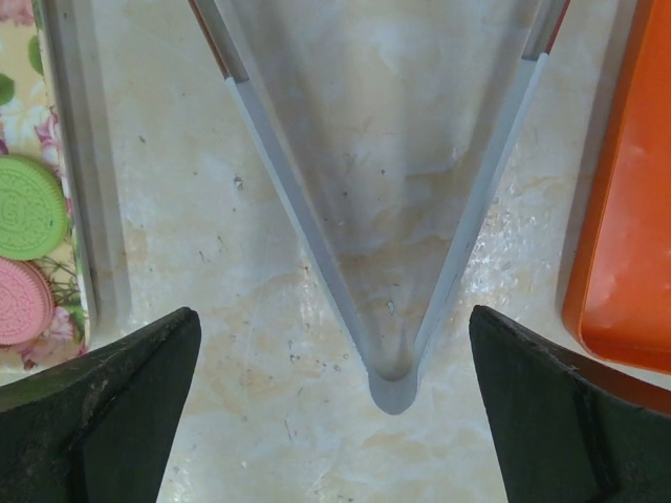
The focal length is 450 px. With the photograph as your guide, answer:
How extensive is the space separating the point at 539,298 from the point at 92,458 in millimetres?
173

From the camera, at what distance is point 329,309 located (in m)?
0.204

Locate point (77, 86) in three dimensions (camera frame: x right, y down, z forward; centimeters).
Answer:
(-10.7, -6.8, 18.9)

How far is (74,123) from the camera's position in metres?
0.192

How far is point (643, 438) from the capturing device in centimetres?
6.3

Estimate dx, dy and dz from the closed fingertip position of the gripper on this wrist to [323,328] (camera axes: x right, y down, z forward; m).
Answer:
(-0.005, 0.014, 0.058)

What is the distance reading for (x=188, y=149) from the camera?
7.53 inches

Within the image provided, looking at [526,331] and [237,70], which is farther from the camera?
[237,70]

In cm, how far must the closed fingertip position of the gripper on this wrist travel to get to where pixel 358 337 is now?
6.0

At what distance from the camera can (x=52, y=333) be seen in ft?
0.712

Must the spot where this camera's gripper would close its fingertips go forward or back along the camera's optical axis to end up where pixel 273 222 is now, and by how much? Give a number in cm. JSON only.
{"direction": "forward", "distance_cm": 4.7}

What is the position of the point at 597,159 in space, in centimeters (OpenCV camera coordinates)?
(10.4, -3.6, 17.6)

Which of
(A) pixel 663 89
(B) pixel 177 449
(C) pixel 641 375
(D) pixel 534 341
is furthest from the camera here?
(B) pixel 177 449

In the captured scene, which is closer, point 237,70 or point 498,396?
point 498,396

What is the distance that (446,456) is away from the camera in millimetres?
218

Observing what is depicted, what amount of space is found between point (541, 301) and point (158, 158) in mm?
175

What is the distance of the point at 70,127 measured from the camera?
0.633 ft

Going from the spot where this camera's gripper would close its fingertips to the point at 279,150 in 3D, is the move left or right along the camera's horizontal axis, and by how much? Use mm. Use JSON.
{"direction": "left", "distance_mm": 23}

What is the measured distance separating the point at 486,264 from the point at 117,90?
170 mm

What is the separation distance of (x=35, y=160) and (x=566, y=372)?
0.699ft

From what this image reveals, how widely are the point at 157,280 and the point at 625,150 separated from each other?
0.669 feet

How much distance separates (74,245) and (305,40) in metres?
0.126

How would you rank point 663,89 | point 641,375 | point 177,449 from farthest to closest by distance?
point 177,449 → point 641,375 → point 663,89

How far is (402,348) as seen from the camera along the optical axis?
20.5cm

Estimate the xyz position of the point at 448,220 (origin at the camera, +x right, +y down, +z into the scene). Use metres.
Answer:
(0.047, -0.013, 0.188)

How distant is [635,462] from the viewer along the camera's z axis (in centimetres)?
6.5
